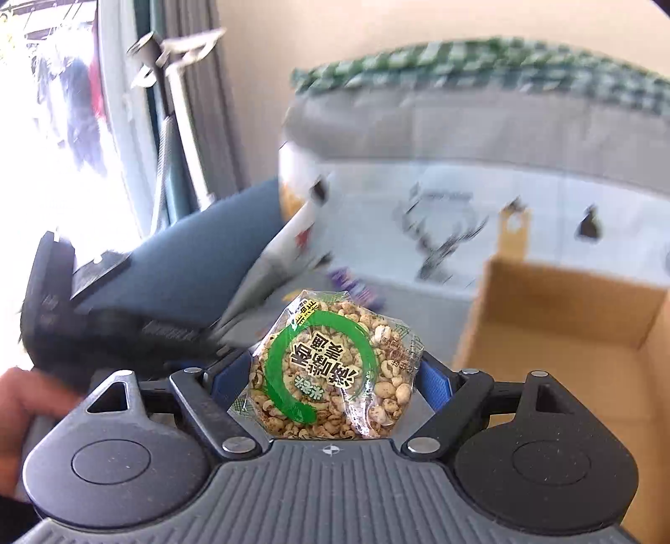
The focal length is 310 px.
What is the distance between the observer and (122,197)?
0.972 m

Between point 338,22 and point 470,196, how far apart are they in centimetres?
64.1

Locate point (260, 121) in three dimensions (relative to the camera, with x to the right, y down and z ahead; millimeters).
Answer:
(-247, -550, 960)

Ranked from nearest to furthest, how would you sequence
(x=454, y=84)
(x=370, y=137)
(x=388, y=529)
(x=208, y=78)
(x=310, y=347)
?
(x=388, y=529) < (x=310, y=347) < (x=454, y=84) < (x=370, y=137) < (x=208, y=78)

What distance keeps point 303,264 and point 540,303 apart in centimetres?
44.5

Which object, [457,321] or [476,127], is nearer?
[457,321]

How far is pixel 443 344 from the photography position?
0.417m

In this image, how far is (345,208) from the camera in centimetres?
70.1

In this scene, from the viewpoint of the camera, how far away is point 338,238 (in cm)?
69.9

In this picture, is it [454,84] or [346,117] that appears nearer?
[454,84]

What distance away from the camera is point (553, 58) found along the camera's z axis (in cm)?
38.9

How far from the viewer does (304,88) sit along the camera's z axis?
0.632 metres

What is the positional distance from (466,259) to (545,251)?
6.58 inches

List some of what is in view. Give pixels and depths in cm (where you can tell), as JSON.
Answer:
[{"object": "green ring label", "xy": [331, 368]}, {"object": "open cardboard box", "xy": [565, 327], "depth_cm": 33.3}]

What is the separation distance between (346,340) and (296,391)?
0.093ft

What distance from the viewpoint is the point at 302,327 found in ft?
0.415

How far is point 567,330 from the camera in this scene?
33.3 centimetres

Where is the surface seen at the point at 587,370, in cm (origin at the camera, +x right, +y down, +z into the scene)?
(31.7, 11.1, 28.1)
